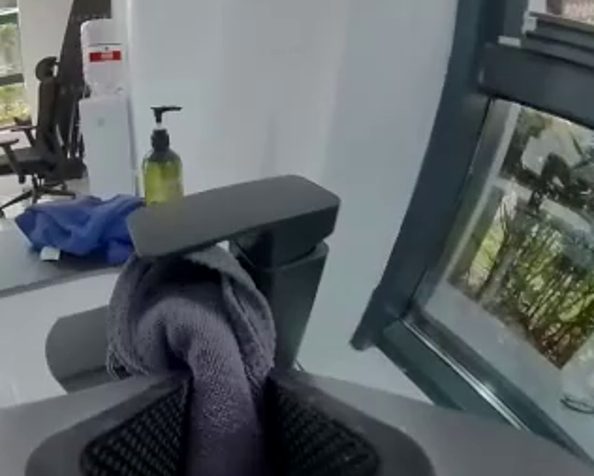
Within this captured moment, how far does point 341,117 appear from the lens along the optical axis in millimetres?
298

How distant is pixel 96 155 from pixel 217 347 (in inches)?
73.90

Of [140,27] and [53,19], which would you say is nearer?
[140,27]

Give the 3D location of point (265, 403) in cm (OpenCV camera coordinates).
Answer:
(-0.9, 6.2, 9.7)

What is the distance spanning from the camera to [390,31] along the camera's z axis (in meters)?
0.277

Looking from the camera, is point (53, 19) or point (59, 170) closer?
point (59, 170)

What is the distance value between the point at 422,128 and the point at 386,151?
0.262 ft

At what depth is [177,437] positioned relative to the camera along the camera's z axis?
8.2 centimetres

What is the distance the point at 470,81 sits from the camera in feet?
1.264

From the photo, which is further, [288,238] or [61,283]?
[61,283]

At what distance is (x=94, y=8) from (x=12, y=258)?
2.623 metres

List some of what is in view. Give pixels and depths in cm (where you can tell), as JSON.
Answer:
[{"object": "dark grey cloth", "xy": [203, 409], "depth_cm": 8.7}, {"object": "faucet", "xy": [254, 239]}]

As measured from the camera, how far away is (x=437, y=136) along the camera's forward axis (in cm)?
42.0

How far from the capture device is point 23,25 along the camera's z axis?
1792mm

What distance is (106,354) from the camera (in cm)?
10.4

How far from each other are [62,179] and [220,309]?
2.558 metres

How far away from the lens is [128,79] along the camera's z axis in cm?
134.7

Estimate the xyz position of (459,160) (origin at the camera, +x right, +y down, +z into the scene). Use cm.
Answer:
(29.1, -13.2, 48.0)
